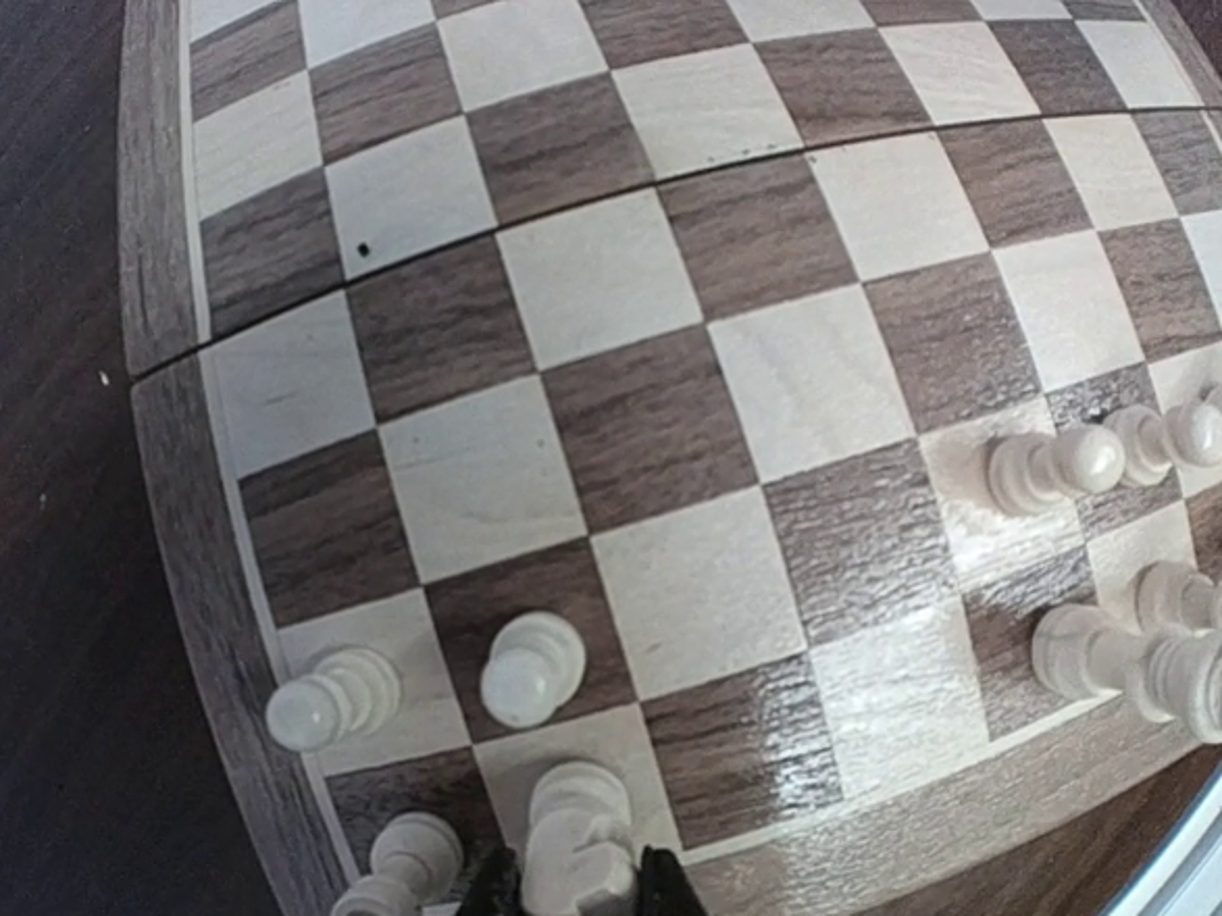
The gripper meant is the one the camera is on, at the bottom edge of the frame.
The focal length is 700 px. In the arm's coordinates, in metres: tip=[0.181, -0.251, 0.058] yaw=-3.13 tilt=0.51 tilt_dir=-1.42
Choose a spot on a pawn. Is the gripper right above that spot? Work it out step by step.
Pawn: at (1035, 471)
Spot straight below the gripper: (582, 881)
Offset right in the picture: about 0.076 m
Offset up in the picture: about 0.061 m
Picture right, in the arm's axes = (cos(yaw), sin(yaw)) = (cos(-3.13), sin(-3.13)) = (-1.000, -0.012)
Picture up, in the arm's axes = (-sin(yaw), cos(yaw)) = (0.012, -1.000)
Move = offset right * picture right + offset up * picture up = 0.076 * (-1.000, -0.012) + 0.061 * (0.012, -1.000) = (-0.075, -0.062) m
New position = tip + move = (0.181, -0.251) + (-0.075, -0.062) = (0.106, -0.313) m
Length of the move = sqrt((-0.075)^2 + (-0.062)^2) = 0.097 m
Lined up (within 0.02 m)? 0.097 >= 0.02, so no
